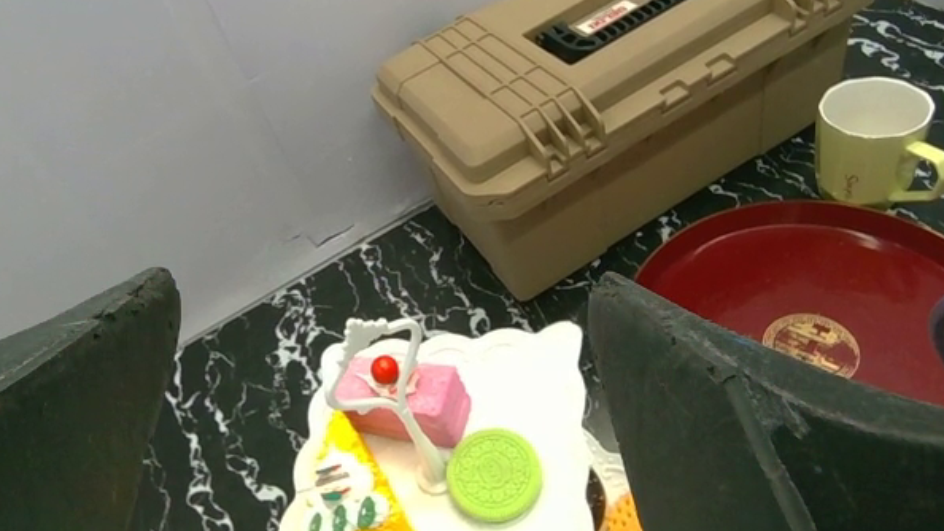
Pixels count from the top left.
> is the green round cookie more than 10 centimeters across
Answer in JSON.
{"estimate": false}
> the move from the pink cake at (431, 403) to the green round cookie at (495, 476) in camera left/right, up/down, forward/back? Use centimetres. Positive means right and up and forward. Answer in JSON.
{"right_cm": 3, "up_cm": -3, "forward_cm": -1}
